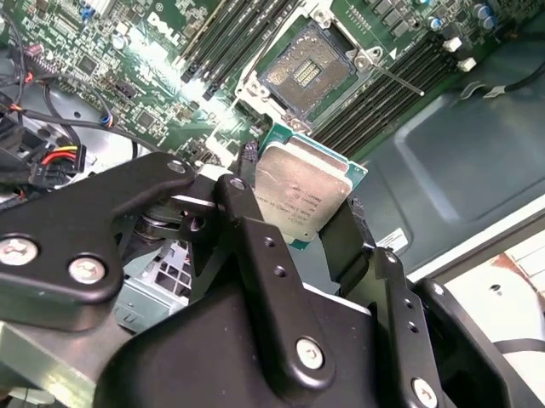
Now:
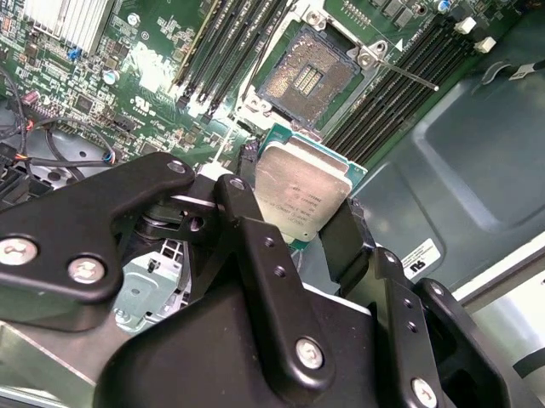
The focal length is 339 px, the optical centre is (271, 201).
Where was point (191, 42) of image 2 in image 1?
[203, 21]
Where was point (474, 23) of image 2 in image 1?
[460, 43]
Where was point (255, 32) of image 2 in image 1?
[264, 21]
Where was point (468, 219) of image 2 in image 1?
[435, 213]
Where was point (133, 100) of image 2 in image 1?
[137, 68]
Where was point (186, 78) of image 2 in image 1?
[193, 54]
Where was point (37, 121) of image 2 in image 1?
[37, 75]
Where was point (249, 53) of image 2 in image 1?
[256, 40]
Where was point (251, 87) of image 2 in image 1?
[254, 72]
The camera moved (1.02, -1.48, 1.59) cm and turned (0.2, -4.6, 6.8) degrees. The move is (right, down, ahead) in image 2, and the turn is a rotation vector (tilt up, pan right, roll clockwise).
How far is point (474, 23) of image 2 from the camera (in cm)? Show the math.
Match in image 1: (460, 43)
Lens distortion: small
Corrected for the turn = (460, 43) rotated by (-0.2, 4.6, -6.8) degrees = (476, 13)
Shift in y = 13 - 23 = -10 px
Pixels from centre = 13 - 201 = -188 px
Depth = (focal length * move down - pixels from centre * move ahead) / shift = (339 * (-1.48) - (-188) * 1.59) / (-10) = (-501.72 - (-298.92)) / (-10) = -202.8 / (-10) = 20.3 cm
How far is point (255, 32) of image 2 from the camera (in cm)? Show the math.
Match in image 1: (264, 21)
Lens distortion: small
Corrected for the turn = (264, 21) rotated by (-0.2, 4.6, -6.8) degrees = (270, 23)
Shift in x = 270 - 255 = 15 px
Pixels from centre = 270 - 271 = -1 px
Depth = (focal length * move right - pixels from centre * move ahead) / shift = (339 * 1.02 - (-1) * 1.59) / 15 = (345.78 - (-1.59)) / 15 = 347.37 / 15 = 23.2 cm
